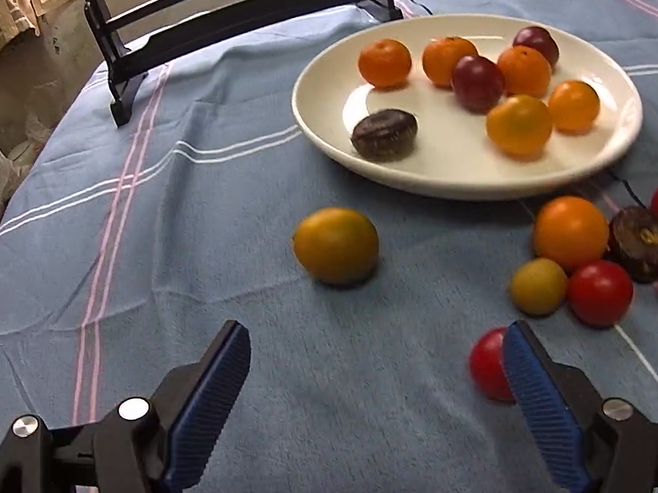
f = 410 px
Quick check: width of the yellow-orange fruit? Reply in plain English.
Just about 1.6 inches.
Camera-to-red tomato range? Reply in plain English.
The depth is 5.7 inches.
Say the depth of the white plate. Reply in plain English.
The depth is 8.2 inches.
Tell me the distance from the viewpoint to the yellow-orange fruit. Reply in plain English.
Maybe 7.4 inches.
